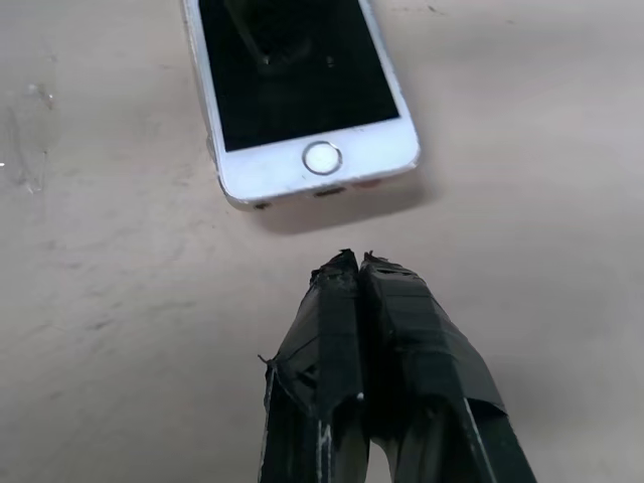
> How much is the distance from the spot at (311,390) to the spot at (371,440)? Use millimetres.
~18 mm
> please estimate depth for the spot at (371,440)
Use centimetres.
~6.5 cm
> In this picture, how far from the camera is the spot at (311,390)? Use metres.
~0.056 m
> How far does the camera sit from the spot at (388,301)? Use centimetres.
~7.0 cm
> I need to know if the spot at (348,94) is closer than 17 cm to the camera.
yes
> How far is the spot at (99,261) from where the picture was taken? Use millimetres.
~116 mm
